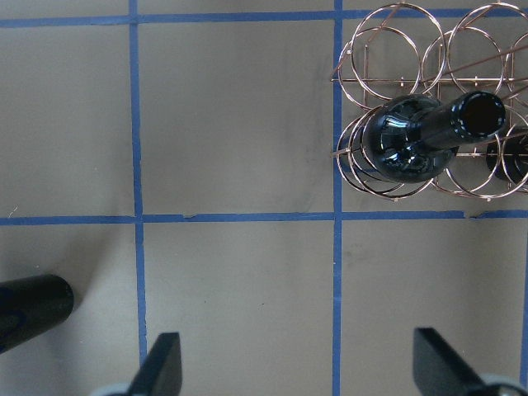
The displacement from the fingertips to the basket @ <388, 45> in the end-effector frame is 13cm to the right, 21cm up and 31cm forward.
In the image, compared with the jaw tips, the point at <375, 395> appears lower.
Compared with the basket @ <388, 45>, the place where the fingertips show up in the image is lower.
